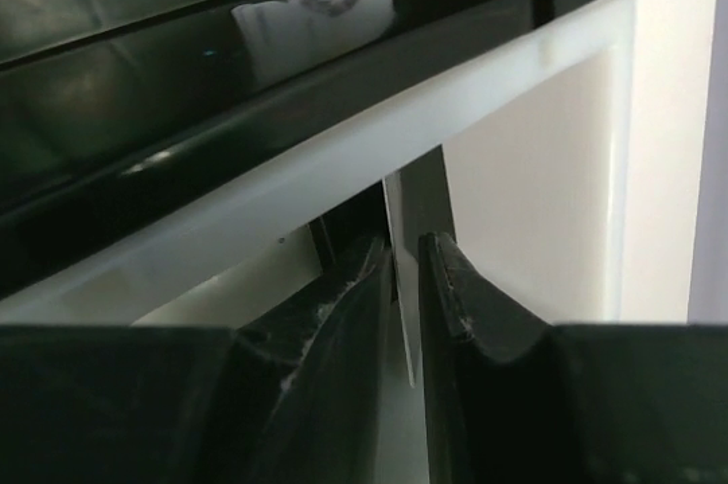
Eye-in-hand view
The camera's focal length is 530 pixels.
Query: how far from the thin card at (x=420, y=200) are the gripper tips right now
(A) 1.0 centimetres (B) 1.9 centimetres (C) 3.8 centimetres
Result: C
